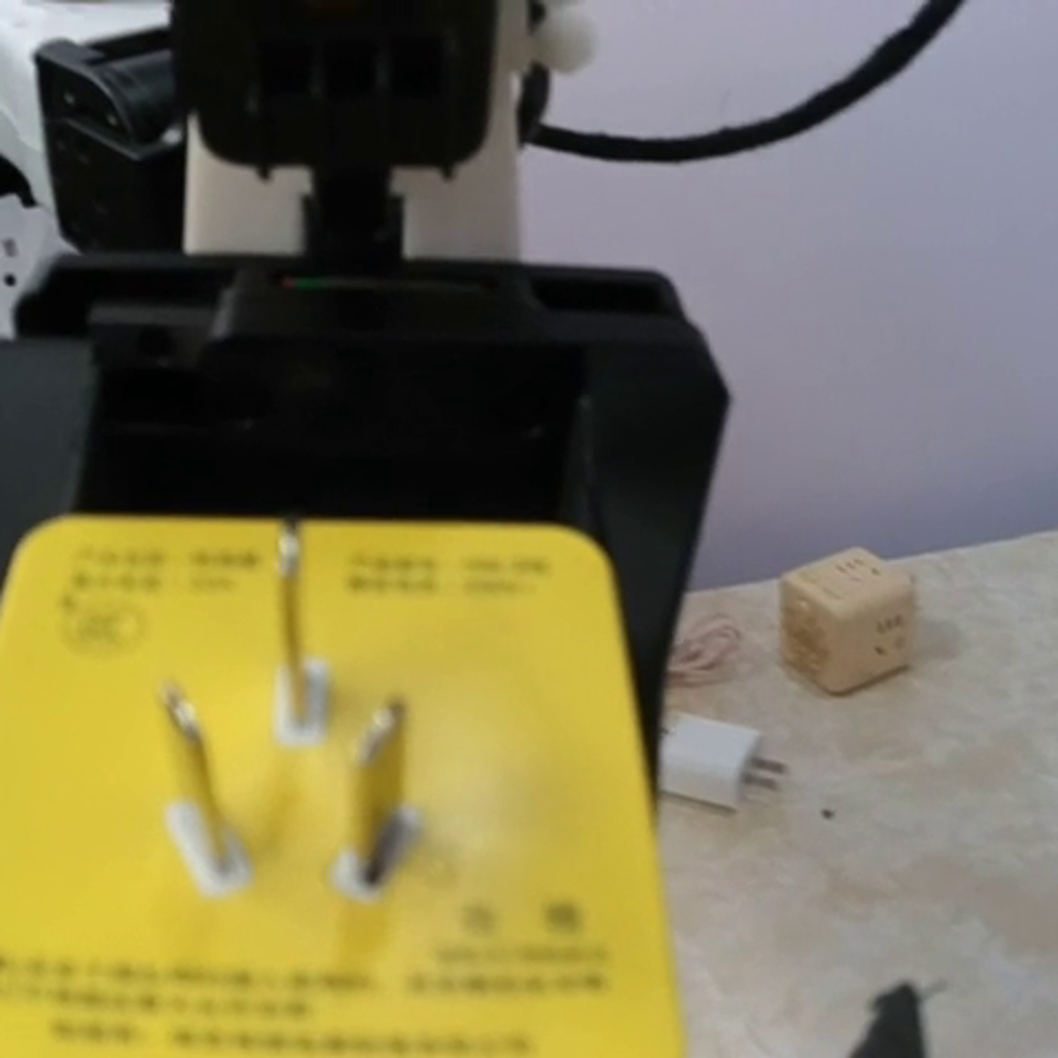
the cube - width ... 0.07 meters
the cube depth (from camera) ... 0.57 meters
